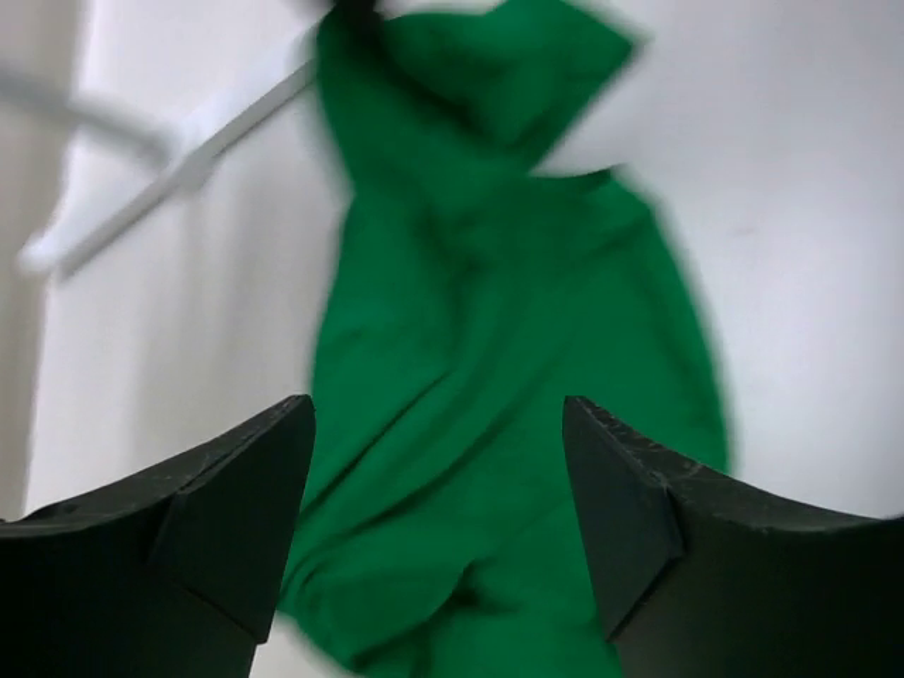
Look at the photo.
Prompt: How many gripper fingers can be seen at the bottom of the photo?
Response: There are two gripper fingers.

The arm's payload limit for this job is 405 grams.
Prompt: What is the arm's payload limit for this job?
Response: The payload limit is 405 grams.

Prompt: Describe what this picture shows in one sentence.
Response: A crumpled green cloth is seen against a pale background, with the black fingers of a gripper at the bottom of the view.

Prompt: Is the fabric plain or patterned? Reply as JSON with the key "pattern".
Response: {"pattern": "plain"}

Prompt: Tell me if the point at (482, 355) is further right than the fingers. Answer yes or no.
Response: Yes

